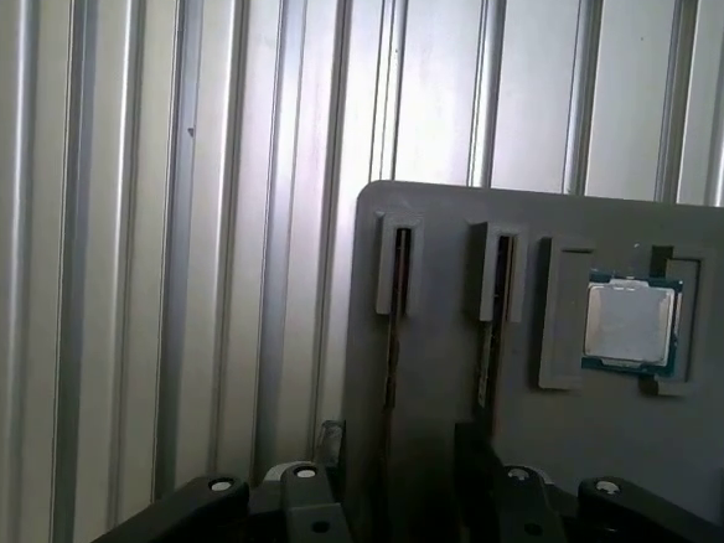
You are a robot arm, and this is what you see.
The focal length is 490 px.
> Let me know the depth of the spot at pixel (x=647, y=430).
19.4 cm
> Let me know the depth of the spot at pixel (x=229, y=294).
19.6 cm
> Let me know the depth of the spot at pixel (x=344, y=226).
19.5 cm
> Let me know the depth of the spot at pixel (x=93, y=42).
19.2 cm
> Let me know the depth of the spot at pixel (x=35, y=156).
19.2 cm
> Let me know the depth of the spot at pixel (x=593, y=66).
19.7 cm
